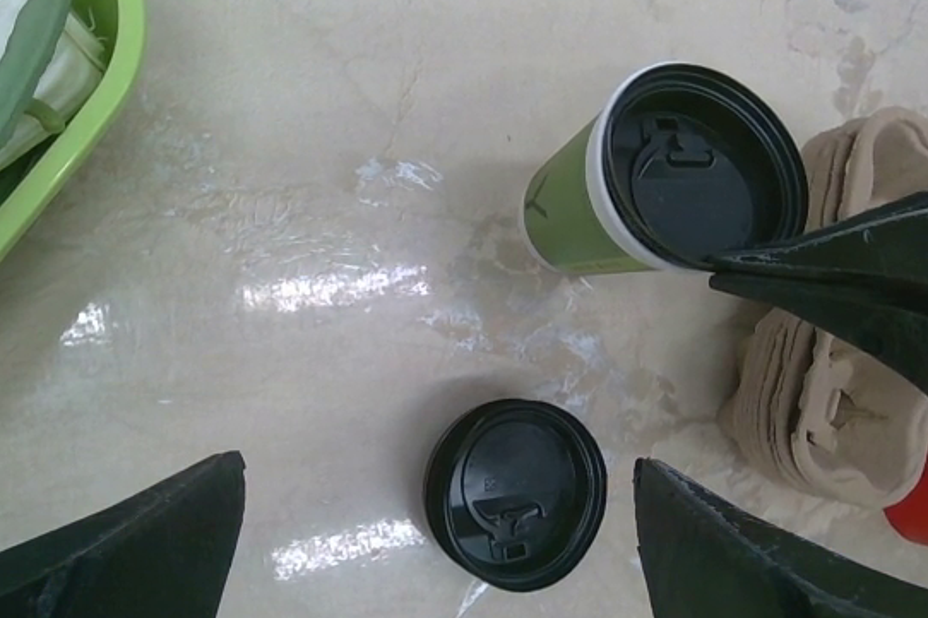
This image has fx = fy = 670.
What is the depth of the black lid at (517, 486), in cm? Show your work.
True size: about 9.1 cm
Endpoints: (474, 574), (557, 408)
Size in pixels = sqrt((557 - 474)^2 + (574 - 408)^2) = 186 px
Distance = focal length * true size / size in pixels = 670 * 9.1 / 186 = 32.8 cm
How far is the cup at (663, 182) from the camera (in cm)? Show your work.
True size: about 8.4 cm
Endpoints: (659, 66), (666, 269)
Size in pixels = sqrt((666 - 659)^2 + (269 - 66)^2) = 203 px
Distance = focal length * true size / size in pixels = 670 * 8.4 / 203 = 27.7 cm
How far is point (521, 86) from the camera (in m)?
0.37
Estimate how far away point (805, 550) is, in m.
0.09
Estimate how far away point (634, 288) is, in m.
0.39
